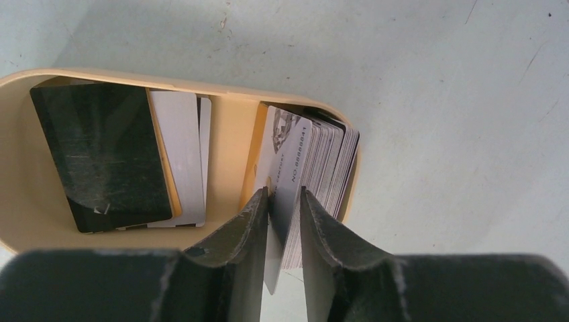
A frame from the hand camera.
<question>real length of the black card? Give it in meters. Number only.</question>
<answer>0.083</answer>
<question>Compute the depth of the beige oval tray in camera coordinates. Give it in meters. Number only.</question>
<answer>0.159</answer>
